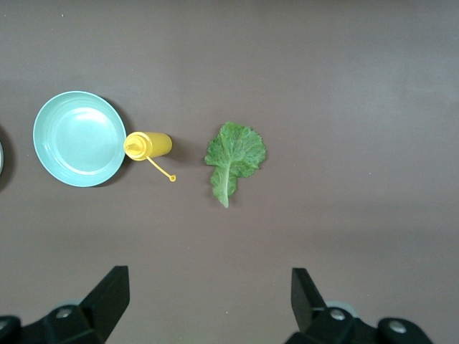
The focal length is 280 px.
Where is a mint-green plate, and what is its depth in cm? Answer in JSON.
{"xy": [79, 129], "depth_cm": 59.0}
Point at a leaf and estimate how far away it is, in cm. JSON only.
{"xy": [237, 152], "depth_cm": 57.6}
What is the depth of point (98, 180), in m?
0.592
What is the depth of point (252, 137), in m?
0.575
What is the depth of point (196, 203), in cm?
61.2
